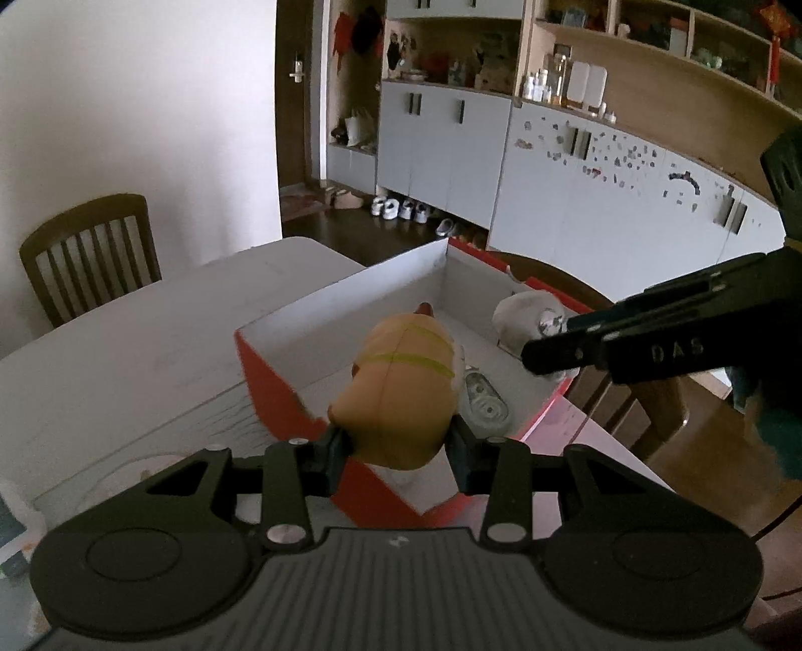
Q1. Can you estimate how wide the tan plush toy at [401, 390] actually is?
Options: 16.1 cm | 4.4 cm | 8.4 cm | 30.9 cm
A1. 4.4 cm

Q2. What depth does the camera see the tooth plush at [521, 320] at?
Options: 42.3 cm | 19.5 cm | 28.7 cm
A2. 19.5 cm

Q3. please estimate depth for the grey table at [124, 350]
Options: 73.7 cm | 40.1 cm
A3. 40.1 cm

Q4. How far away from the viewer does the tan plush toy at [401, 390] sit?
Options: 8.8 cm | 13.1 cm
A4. 13.1 cm

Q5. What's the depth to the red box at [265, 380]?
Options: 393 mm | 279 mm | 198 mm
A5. 279 mm

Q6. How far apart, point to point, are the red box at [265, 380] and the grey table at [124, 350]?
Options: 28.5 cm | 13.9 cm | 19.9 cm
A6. 28.5 cm

